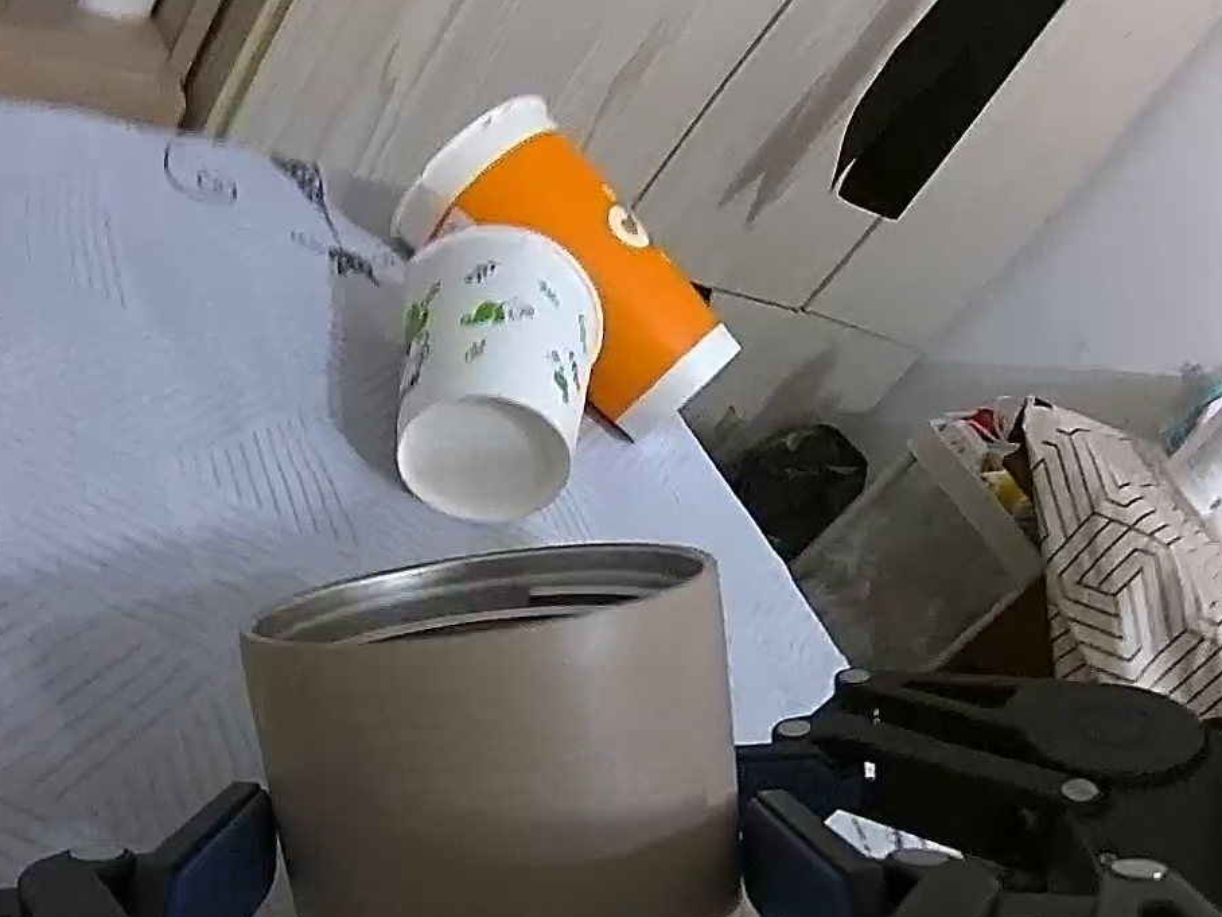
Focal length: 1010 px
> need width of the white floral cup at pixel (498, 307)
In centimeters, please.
5.7 cm
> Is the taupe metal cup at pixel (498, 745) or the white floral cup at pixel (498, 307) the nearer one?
The taupe metal cup
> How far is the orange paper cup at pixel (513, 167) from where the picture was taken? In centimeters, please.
36.9 cm
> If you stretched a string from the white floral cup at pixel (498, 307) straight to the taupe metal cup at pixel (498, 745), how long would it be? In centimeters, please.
21.3 cm
